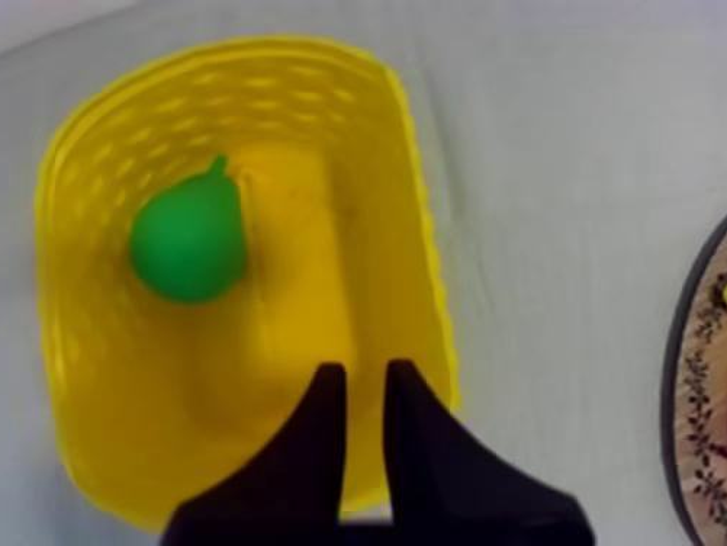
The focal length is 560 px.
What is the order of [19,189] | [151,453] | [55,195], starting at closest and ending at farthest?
[55,195]
[151,453]
[19,189]

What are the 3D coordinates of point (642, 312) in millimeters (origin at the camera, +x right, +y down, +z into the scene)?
(187, 27, 343)

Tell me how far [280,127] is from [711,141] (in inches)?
12.47

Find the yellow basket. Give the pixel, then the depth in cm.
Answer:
(87, 436), 24.8 cm

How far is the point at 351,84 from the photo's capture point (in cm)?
27.2

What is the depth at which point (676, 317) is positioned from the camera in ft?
1.117

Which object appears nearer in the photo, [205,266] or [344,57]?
[344,57]

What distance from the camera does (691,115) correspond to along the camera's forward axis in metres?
0.363

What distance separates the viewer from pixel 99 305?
290 millimetres

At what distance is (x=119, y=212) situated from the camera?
312 millimetres

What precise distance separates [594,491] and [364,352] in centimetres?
17.9

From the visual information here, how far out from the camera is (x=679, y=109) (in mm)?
364

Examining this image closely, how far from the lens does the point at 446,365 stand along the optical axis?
0.228m

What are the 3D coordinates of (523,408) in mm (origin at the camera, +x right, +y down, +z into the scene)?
(101, 86, 338)

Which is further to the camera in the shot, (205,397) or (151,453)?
(205,397)

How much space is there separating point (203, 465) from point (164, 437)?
0.091 feet

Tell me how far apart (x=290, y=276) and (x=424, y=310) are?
0.124 meters

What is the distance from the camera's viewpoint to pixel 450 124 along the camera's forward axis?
1.216ft
